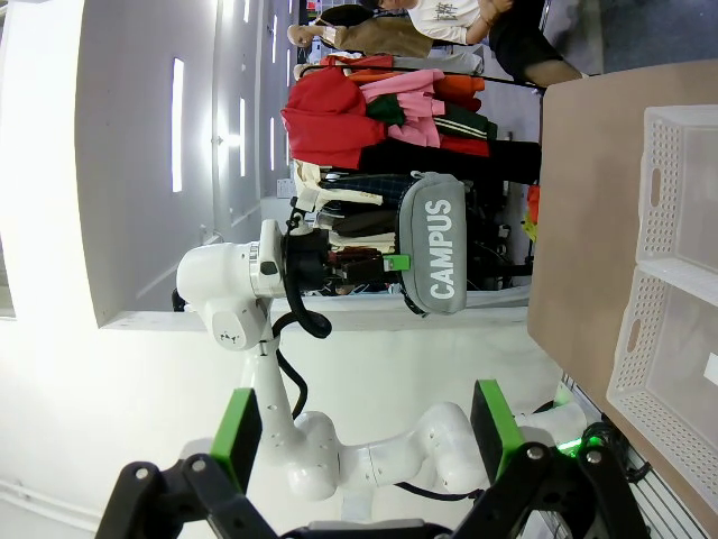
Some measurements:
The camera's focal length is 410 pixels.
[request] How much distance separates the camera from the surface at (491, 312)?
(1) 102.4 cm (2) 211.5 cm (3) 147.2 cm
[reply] 2
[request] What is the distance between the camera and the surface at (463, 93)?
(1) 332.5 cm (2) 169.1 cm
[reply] 2
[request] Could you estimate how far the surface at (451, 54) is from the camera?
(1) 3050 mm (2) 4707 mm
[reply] 1
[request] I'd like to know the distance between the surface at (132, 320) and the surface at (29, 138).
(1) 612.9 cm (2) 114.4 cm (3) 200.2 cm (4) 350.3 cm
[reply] 2
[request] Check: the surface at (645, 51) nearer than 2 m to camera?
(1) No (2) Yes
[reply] 2
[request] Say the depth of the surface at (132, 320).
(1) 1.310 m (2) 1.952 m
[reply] 2
